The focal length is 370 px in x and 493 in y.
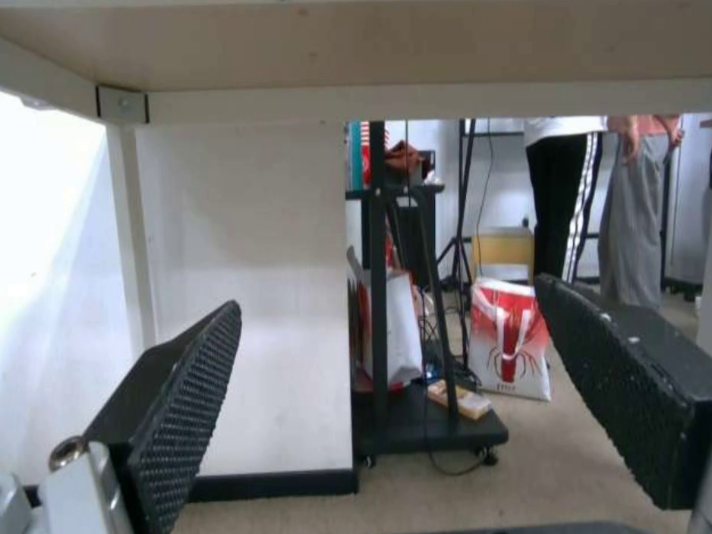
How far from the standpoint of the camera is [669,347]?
8.0 cm

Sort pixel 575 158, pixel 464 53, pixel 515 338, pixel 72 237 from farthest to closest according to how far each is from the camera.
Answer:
pixel 575 158 → pixel 515 338 → pixel 72 237 → pixel 464 53

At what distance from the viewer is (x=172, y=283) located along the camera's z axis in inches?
33.46

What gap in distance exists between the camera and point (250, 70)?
56.3 cm

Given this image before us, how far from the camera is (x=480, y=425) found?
1026mm

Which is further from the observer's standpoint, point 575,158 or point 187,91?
point 575,158

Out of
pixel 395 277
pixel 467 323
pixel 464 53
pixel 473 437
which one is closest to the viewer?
pixel 464 53

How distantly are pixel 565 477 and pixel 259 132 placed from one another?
3.262 ft

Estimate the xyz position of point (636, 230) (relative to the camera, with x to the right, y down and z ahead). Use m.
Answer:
(1.482, -0.145, 1.946)

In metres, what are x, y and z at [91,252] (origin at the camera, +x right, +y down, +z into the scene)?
(-0.603, -0.025, 0.841)

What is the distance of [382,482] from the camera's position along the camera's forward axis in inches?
37.15

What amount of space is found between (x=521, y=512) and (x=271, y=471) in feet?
1.947

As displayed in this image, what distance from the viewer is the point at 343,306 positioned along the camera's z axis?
0.875 metres

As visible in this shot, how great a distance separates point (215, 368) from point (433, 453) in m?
1.060

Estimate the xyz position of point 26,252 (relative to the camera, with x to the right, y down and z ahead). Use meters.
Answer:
(-0.749, -0.024, 0.835)

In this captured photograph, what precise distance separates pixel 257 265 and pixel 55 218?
46.0 centimetres

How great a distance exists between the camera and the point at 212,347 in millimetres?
101

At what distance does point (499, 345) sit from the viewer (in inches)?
52.31

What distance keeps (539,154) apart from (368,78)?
1.507 meters

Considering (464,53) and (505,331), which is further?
(505,331)

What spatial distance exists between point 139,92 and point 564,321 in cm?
78.1

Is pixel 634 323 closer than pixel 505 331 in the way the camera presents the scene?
Yes

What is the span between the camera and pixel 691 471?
7.1 centimetres
